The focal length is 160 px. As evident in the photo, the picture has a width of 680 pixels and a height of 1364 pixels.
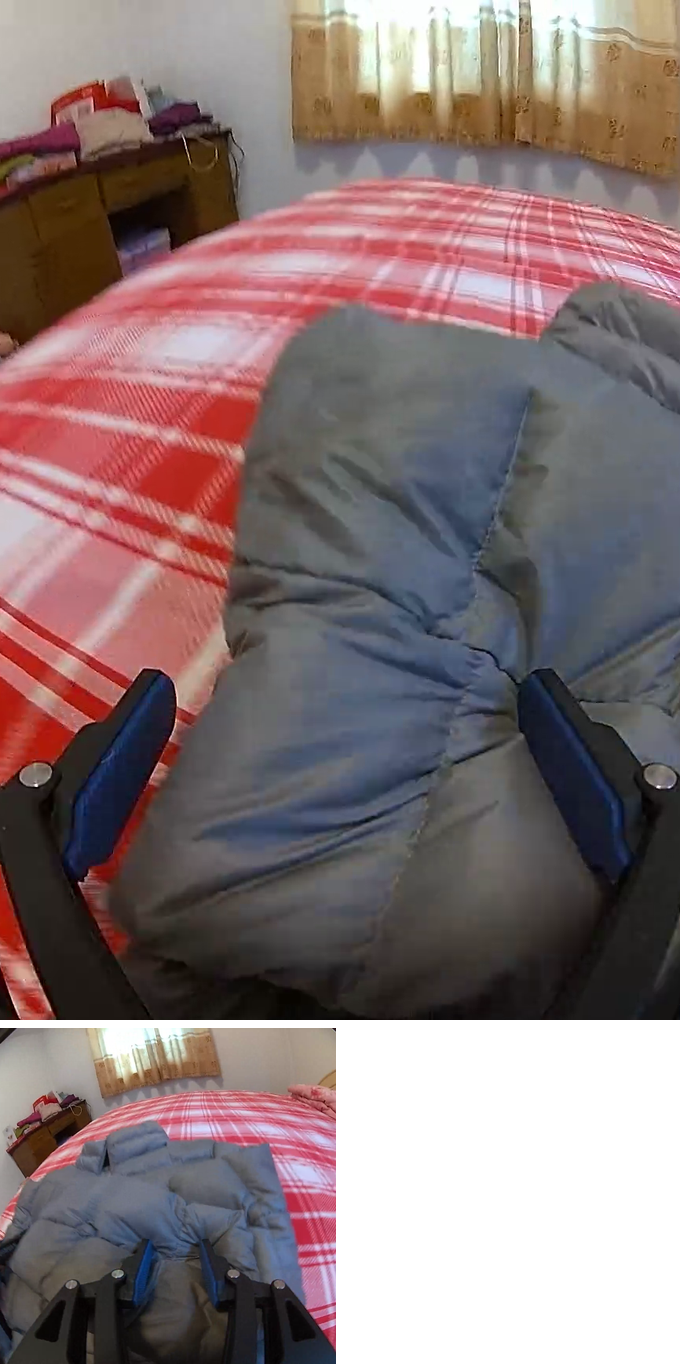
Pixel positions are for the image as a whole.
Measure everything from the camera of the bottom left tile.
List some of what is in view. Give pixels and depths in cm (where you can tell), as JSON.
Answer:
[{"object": "folded pink quilt", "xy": [334, 1103]}, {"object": "jacket", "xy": [126, 1203], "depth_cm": 13.8}]

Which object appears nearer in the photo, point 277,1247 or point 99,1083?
point 277,1247

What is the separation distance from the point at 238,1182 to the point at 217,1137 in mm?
187

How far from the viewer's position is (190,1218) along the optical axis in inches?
5.01

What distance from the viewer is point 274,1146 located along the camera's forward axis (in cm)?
24.1

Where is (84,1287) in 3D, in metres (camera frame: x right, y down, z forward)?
(-0.045, 0.048, 0.066)

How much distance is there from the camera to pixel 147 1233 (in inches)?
4.95

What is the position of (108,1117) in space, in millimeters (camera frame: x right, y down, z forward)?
(-337, -452, 785)

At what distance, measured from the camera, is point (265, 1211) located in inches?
4.88

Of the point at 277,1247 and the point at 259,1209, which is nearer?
the point at 277,1247

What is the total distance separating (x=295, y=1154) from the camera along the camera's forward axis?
0.696 ft

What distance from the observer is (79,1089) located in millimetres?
1640

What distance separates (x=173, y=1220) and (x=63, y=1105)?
2.32m

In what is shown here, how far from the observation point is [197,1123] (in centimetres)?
38.4

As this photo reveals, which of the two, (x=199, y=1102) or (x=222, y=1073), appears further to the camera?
(x=222, y=1073)

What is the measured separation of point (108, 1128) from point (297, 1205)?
2.105 ft

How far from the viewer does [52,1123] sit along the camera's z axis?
1322 millimetres

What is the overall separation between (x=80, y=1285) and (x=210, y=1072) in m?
2.01
